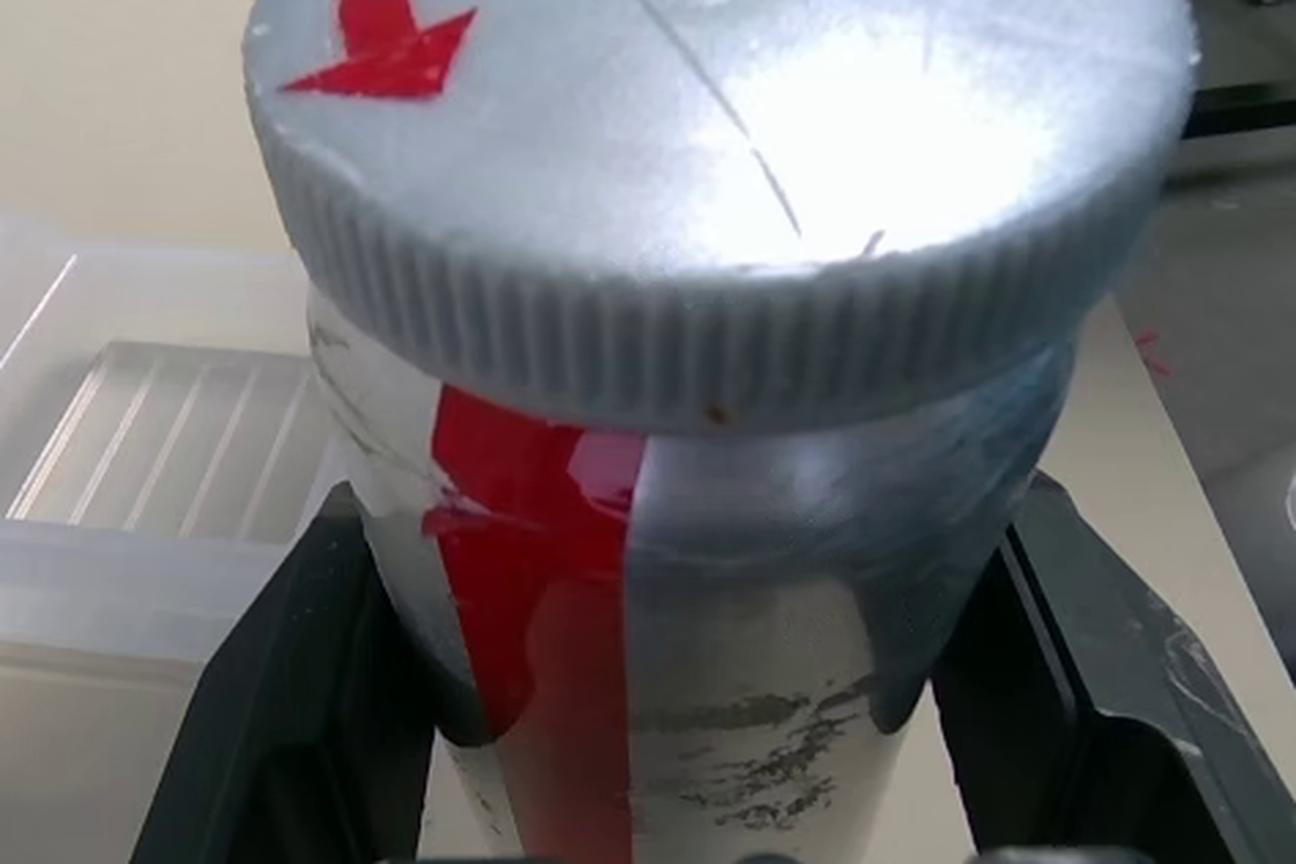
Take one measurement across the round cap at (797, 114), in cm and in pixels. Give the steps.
Real size ≈ 5.7 cm
Edges: (252, 114), (1185, 114)
Size in pixels = 1185 - 252 = 933 px
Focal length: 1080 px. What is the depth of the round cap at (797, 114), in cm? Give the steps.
Depth = focal length × real size / size in pixels = 1080 × 5.7 / 933 = 6.6 cm
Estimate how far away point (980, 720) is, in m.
0.102
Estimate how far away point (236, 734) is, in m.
0.087
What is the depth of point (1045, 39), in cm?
6.8
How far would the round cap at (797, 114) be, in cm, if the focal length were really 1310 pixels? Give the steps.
Depth = focal length × real size / size in pixels = 1310 × 5.7 / 933 = 8.0 cm
